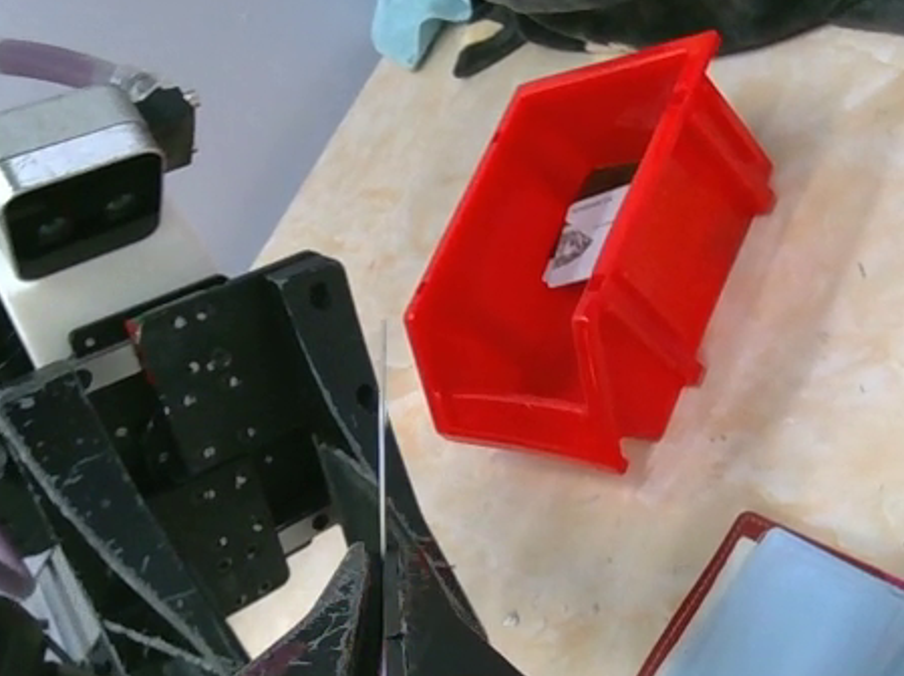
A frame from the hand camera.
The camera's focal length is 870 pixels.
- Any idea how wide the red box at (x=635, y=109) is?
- 13.3 centimetres
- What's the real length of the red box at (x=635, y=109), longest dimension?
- 19.2 centimetres
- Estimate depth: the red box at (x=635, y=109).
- 40.9 centimetres
